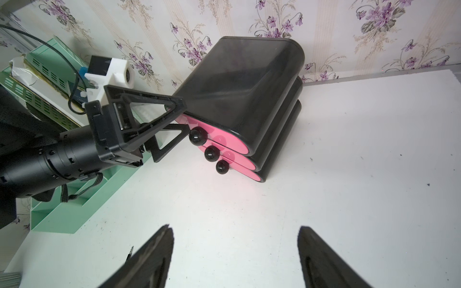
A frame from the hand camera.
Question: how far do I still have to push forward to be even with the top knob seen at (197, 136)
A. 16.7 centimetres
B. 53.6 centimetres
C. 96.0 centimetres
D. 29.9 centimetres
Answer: A

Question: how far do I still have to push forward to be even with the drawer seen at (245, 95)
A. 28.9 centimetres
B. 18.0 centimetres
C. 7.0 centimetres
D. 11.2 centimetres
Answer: B

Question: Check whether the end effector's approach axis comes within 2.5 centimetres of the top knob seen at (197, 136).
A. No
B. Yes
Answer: A

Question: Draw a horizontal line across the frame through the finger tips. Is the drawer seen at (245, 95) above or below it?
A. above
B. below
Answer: A

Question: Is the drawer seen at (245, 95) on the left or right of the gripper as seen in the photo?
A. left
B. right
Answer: B

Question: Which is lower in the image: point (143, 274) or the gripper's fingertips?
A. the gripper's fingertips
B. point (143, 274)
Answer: B

